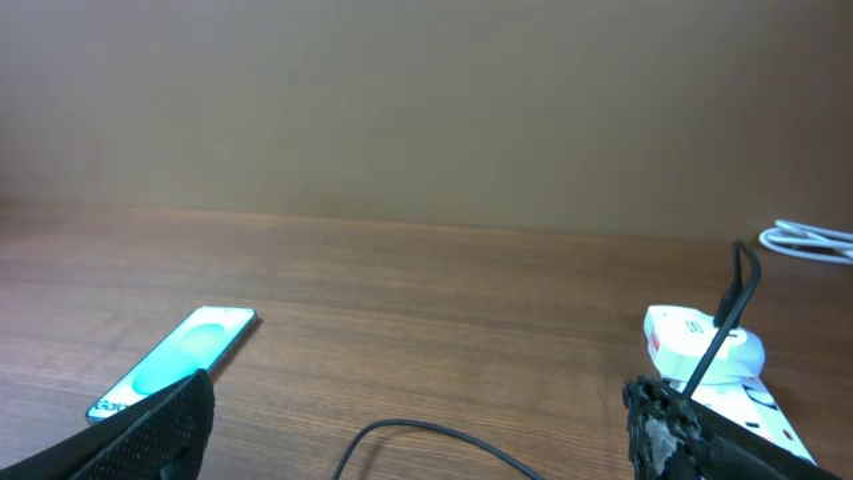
**Question:** distance from fingertips to the phone located at (193, 347)? (in millimetres) No need to be exact. Reply in plain English.
**Answer:** Straight-line range from the fingertips to the phone located at (193, 347): 365mm.

